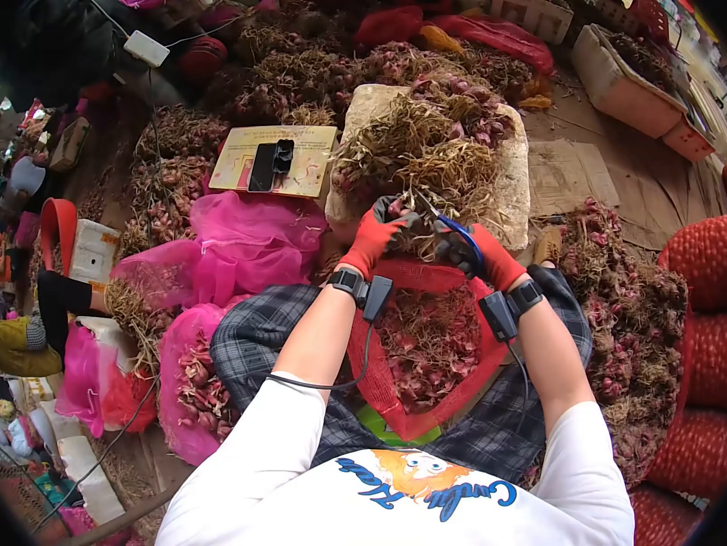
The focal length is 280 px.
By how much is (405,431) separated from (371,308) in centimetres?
27.1

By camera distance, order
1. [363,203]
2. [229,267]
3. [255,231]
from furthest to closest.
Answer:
[255,231]
[229,267]
[363,203]

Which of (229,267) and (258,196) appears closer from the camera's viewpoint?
(229,267)

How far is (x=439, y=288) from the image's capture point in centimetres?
53.6

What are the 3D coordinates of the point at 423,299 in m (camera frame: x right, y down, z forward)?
(0.115, 0.052, 0.526)

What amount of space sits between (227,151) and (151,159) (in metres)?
0.39

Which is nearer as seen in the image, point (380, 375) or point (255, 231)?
point (380, 375)

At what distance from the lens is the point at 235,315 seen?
0.46 metres

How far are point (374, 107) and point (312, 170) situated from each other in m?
0.24

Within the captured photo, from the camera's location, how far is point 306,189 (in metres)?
0.71

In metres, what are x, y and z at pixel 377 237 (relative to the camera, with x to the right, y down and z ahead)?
(0.022, -0.055, 0.432)

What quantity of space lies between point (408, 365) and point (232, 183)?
69.8 cm

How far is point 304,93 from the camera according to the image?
0.81 meters

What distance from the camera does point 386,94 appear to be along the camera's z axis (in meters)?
0.59

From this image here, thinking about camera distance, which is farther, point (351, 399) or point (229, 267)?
point (351, 399)

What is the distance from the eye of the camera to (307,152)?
73.6 centimetres

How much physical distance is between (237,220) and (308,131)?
33.3 centimetres

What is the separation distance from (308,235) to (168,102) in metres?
0.98

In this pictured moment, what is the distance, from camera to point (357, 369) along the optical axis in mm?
509

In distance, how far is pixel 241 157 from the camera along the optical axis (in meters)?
0.76

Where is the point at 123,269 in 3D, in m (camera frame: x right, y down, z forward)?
(-0.840, -0.008, 0.710)

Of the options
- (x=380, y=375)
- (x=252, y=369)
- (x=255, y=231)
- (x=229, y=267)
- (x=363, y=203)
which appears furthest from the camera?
(x=255, y=231)

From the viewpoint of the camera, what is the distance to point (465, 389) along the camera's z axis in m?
0.47
